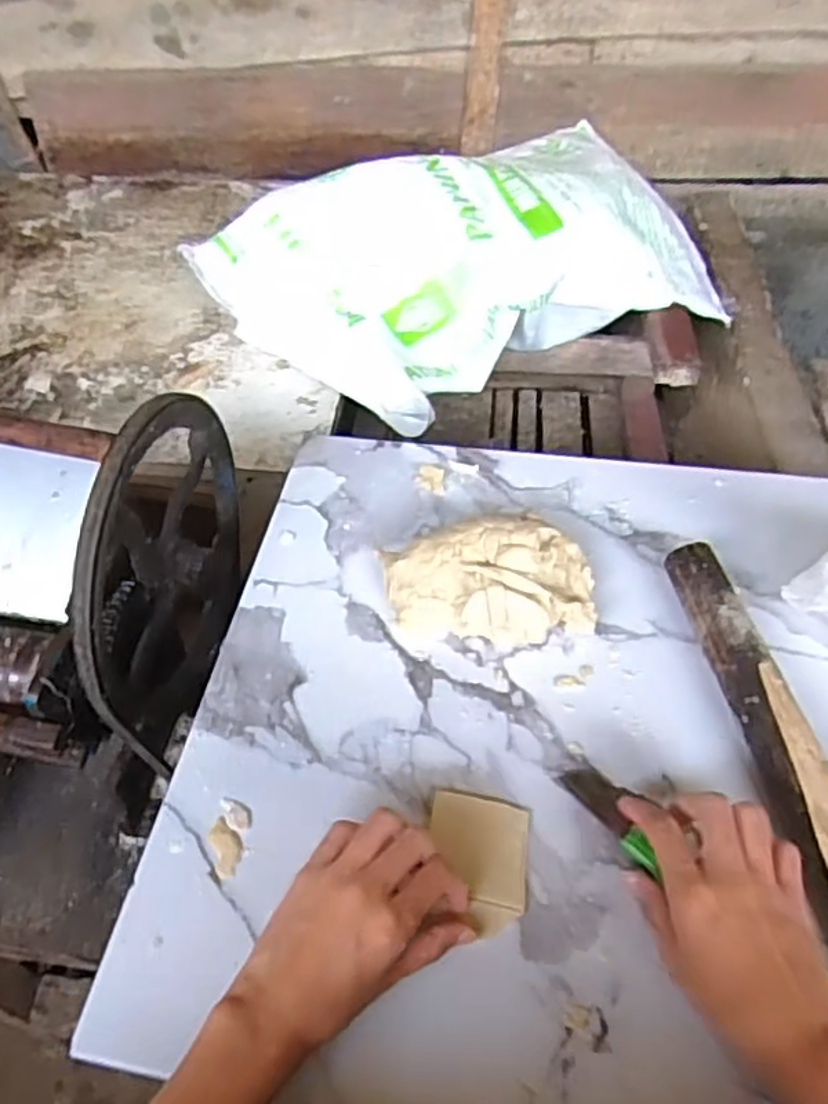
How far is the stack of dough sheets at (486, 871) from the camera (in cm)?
46.0
